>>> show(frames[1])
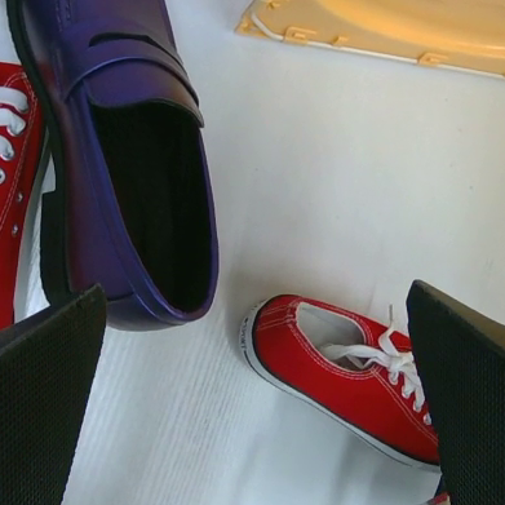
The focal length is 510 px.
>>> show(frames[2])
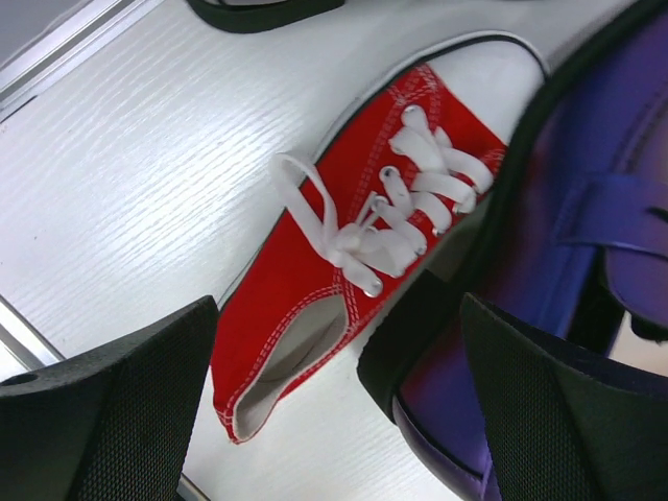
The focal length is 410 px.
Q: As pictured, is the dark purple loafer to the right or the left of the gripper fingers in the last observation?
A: right
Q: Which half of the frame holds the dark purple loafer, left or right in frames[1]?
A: left
